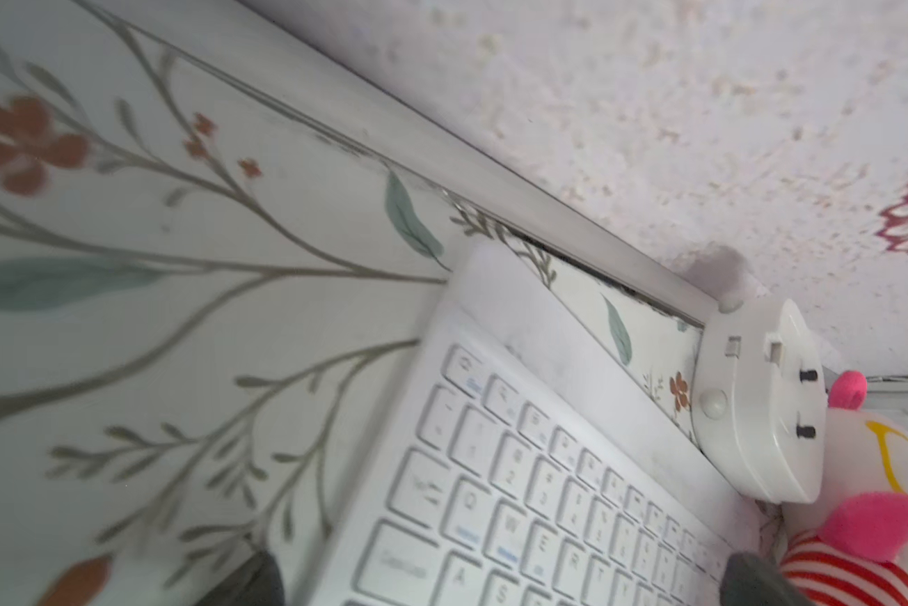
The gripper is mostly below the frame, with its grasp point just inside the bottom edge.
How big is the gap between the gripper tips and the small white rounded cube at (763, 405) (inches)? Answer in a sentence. The straight-line distance between the gripper tips and the small white rounded cube at (763, 405) is 6.2 inches.
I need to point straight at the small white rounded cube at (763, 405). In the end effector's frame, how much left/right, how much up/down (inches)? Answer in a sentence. The sideways and vertical offset from the gripper's axis to the small white rounded cube at (763, 405) is 4.3 inches right and 1.6 inches down.
